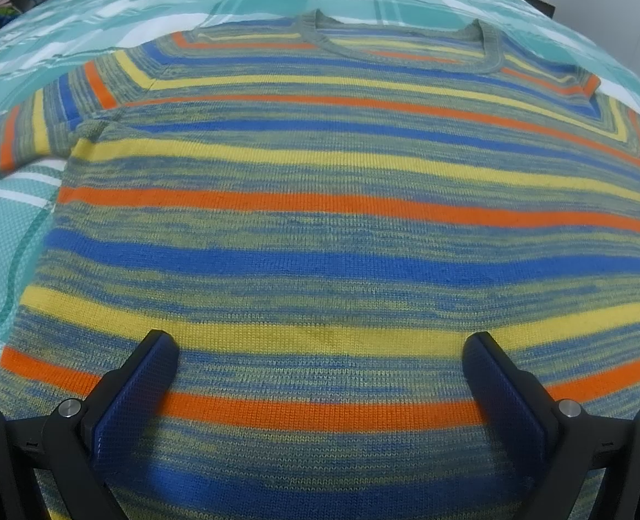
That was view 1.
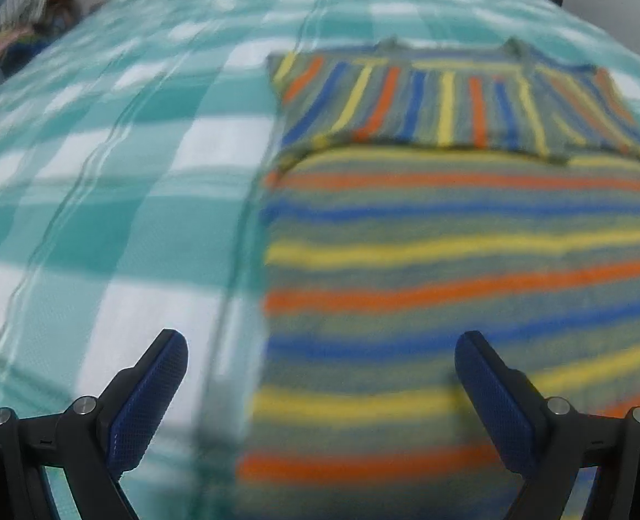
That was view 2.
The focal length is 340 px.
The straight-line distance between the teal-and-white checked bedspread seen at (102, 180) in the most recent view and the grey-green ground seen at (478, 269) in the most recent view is 0.282 meters.
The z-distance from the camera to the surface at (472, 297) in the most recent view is 0.156 meters.
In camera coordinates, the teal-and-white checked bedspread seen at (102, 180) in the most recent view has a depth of 0.235 meters.
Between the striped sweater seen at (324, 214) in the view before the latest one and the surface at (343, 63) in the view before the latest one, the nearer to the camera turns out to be the striped sweater seen at (324, 214) in the view before the latest one.
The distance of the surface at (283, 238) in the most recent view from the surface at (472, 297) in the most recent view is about 0.104 meters.
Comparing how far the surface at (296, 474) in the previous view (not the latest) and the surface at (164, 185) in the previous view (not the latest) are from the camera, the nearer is the surface at (296, 474) in the previous view (not the latest).
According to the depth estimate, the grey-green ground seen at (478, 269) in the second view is 0.164 meters from the camera.
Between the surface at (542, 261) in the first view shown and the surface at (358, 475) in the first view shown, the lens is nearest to the surface at (358, 475) in the first view shown.
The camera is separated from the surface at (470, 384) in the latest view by 0.100 meters.
